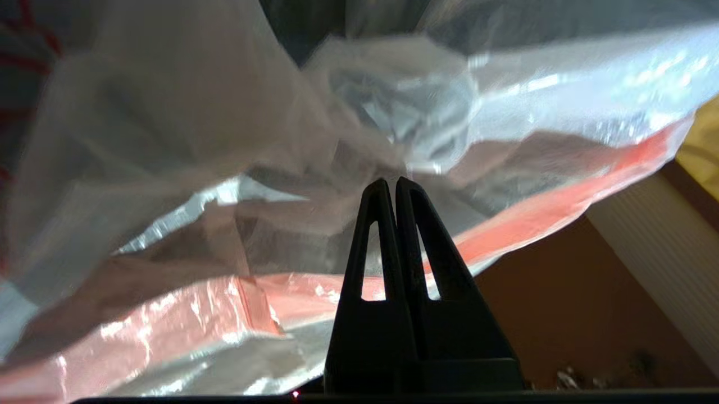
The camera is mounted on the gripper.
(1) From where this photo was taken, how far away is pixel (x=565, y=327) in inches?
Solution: 36.3 inches
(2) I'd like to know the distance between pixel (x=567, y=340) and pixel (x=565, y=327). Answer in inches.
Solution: 1.3 inches
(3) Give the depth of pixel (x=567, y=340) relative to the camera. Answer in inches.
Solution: 36.2 inches
